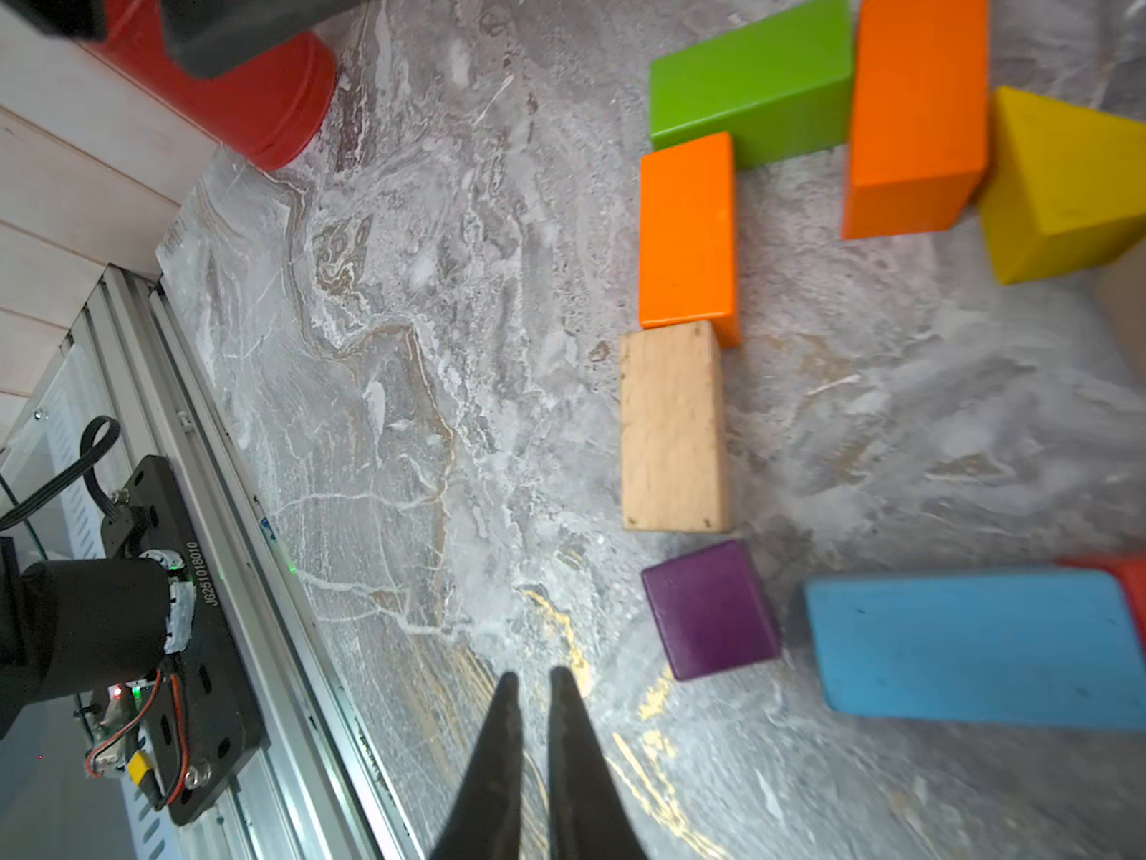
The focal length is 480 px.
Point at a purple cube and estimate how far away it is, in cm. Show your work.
Location: (708, 610)
Edges: (658, 630), (765, 594)
Apparent span = sqrt((765 - 658)**2 + (630 - 594)**2) = 113 px
True span ~ 3.0 cm
Depth = focal length * true span / apparent span = 480 * 3.0 / 113 = 12.7 cm
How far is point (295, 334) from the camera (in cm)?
27.7
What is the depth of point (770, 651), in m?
0.12
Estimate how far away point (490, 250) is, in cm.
22.3
